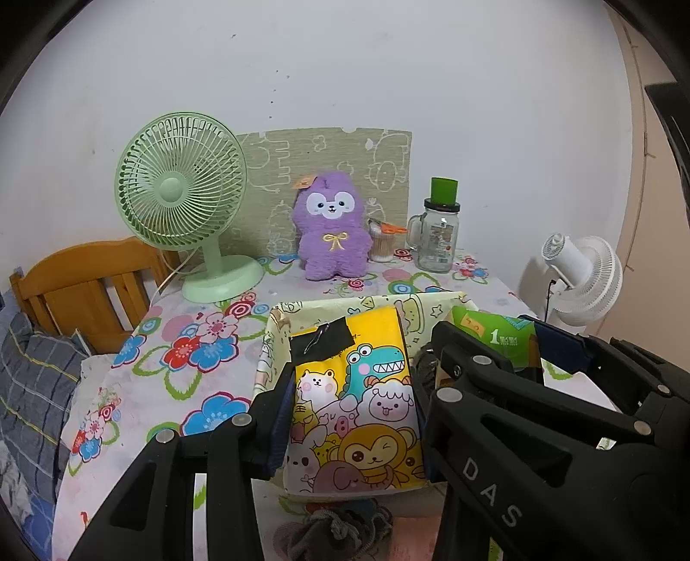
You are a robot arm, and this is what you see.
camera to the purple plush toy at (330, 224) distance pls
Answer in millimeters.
Roughly 463 millimeters from the viewpoint.
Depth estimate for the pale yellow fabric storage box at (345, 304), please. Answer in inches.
Approximately 9.7 inches.
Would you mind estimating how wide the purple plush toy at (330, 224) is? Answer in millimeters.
140 millimeters or so.
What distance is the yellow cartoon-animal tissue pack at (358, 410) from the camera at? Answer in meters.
I'd say 0.086 meters.
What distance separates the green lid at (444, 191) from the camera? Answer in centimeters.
It's 43.9 centimeters away.
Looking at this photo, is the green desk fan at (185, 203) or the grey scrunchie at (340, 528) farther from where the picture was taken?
I'd go with the green desk fan.
